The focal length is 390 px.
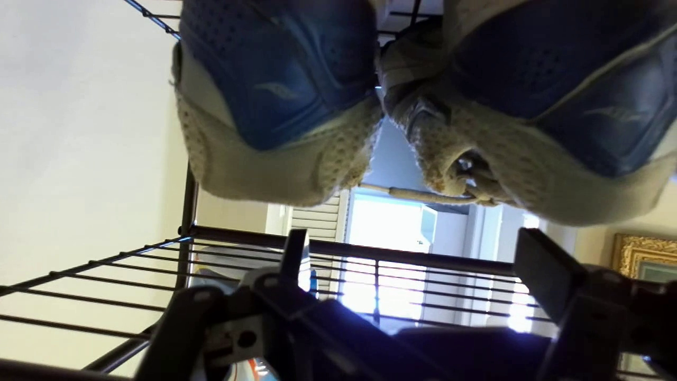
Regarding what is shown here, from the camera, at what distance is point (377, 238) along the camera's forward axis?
103.77 inches

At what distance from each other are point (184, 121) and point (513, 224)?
186.2 centimetres

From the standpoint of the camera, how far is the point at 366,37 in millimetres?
124

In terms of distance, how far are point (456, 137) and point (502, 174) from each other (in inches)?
1.07

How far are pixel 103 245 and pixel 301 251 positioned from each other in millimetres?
766

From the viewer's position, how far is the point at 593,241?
1043 mm

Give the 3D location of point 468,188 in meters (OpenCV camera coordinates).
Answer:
(0.070, -0.002, 0.214)

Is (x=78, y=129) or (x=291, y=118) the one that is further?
(x=78, y=129)

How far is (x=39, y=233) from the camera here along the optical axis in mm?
604

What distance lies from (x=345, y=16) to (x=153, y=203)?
90.2 centimetres

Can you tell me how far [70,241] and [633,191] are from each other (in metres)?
0.789

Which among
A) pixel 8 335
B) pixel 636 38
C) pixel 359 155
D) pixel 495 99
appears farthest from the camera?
pixel 8 335

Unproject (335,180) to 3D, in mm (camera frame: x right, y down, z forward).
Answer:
(-2, -4, 130)

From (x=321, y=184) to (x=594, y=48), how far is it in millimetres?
84

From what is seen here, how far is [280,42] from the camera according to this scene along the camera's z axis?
0.105 m

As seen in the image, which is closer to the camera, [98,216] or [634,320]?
[634,320]

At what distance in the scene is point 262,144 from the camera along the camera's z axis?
0.112 meters

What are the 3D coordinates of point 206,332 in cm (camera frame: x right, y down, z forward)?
(-3.3, 3.5, 9.6)

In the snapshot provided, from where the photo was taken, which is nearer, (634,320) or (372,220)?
(634,320)

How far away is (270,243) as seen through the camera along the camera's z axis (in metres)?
0.386

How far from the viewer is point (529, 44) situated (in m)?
0.113

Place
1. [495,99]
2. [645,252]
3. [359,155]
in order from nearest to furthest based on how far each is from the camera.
[495,99] < [359,155] < [645,252]

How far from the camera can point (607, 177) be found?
0.350ft
